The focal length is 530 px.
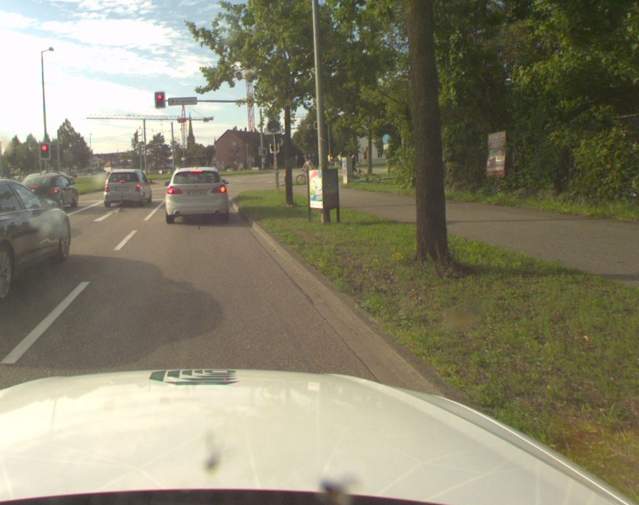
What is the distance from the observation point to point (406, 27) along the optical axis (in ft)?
22.1

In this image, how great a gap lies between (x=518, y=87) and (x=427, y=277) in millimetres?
7444

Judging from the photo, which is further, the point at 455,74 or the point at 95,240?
the point at 95,240

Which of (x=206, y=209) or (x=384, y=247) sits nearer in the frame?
(x=384, y=247)

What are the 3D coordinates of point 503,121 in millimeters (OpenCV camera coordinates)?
(4919, -3736, 16332)

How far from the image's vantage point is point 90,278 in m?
7.04

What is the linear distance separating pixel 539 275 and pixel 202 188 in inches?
362

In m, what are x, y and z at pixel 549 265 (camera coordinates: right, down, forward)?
(2.54, 0.08, 7.17)

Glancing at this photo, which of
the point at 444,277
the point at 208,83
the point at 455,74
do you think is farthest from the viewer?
the point at 208,83

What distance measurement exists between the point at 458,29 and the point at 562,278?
4.03 metres

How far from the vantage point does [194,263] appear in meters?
8.29

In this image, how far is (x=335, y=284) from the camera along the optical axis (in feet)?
21.3

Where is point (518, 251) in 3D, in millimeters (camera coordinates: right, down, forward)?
(2416, -76, 7809)

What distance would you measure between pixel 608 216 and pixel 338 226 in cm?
473

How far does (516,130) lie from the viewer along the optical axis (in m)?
14.8

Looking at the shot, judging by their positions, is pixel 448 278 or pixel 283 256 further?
pixel 283 256

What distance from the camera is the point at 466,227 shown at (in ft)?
35.6

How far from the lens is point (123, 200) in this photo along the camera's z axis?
20082 mm

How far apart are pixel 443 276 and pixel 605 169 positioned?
6564mm

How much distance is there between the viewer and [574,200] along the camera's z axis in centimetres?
1270

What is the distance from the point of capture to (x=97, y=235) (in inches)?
456

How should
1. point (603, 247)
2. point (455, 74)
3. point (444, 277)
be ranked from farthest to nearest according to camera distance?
point (455, 74) → point (603, 247) → point (444, 277)

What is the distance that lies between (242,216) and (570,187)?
8.27 meters
